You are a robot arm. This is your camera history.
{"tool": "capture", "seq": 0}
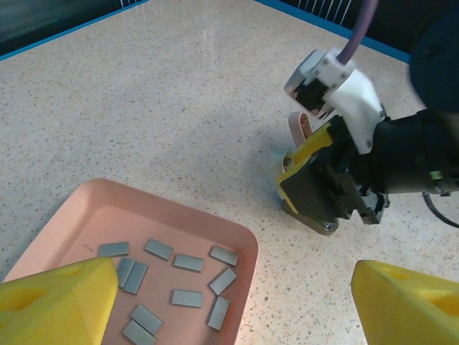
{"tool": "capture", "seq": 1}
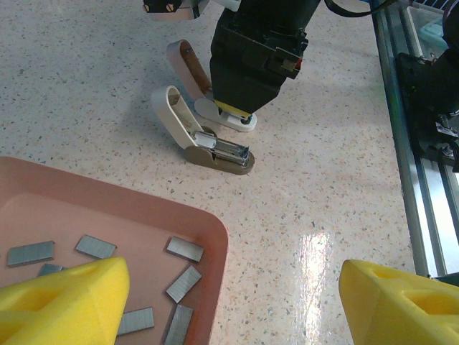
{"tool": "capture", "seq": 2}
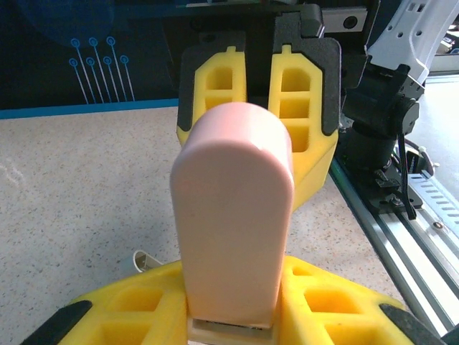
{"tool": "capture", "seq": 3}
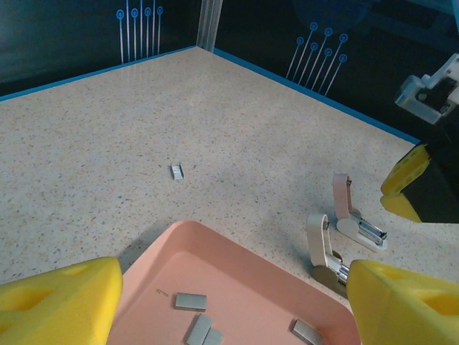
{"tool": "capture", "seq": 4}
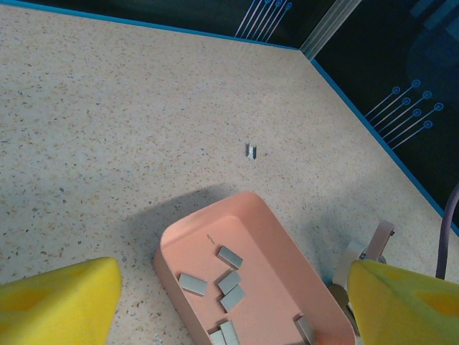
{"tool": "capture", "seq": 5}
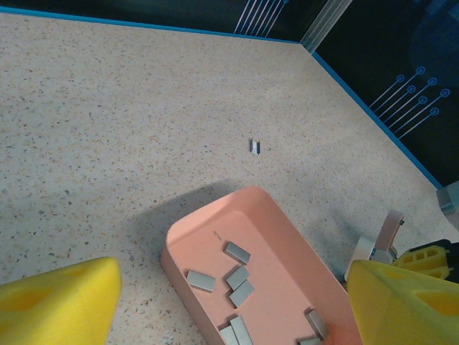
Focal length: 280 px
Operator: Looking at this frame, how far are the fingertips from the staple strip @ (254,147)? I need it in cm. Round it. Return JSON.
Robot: {"answer_cm": 32}
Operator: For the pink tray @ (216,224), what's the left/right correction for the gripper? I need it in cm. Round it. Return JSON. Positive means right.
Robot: {"right_cm": -2}
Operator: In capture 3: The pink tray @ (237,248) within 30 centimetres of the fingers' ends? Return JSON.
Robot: {"answer": true}
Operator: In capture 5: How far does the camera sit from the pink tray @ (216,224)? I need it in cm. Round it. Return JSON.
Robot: {"answer_cm": 30}
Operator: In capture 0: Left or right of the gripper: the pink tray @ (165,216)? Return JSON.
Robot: {"answer": "left"}
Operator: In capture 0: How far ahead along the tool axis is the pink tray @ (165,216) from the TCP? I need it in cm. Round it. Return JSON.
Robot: {"answer_cm": 16}
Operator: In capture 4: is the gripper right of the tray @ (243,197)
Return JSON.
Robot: {"answer": false}
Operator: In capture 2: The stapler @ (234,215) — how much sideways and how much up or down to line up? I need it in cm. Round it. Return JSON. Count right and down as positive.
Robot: {"right_cm": 0, "down_cm": -4}
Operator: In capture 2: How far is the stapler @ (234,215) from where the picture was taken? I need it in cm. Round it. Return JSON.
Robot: {"answer_cm": 5}
